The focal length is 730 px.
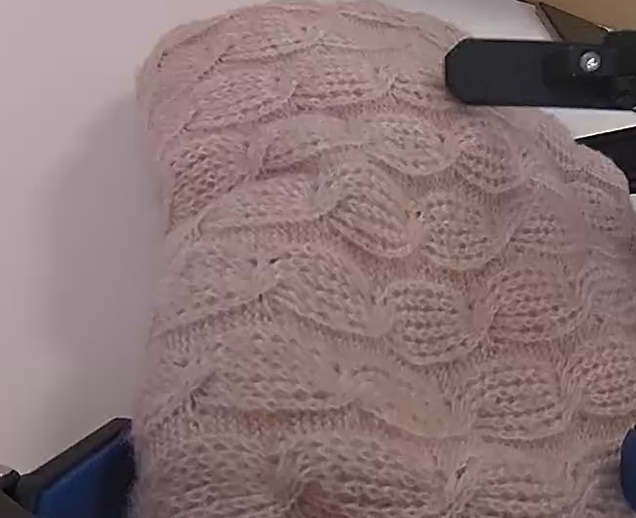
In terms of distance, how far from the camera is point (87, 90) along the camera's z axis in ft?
1.053

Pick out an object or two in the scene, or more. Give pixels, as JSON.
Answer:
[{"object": "folded pink knit sweater", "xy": [384, 304]}]

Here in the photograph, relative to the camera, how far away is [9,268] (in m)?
0.231

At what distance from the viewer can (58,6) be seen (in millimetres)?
374

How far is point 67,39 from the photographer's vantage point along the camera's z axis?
1.151ft

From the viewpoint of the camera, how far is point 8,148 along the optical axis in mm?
277
